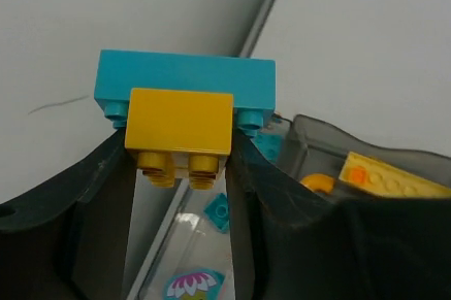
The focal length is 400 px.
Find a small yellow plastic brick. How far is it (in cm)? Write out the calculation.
Pixel: (178, 129)
Edges: (126, 135), (230, 142)
Size in pixels = sqrt((230 - 126)^2 + (142 - 135)^2) = 104 px
Physical size: about 3.1 cm
Depth = focal length * physical size / size in pixels = 400 * 3.1 / 104 = 11.9 cm
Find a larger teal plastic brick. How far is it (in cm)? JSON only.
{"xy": [245, 77], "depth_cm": 13.8}
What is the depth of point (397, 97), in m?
0.461
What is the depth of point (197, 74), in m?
0.138
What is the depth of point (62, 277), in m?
0.068
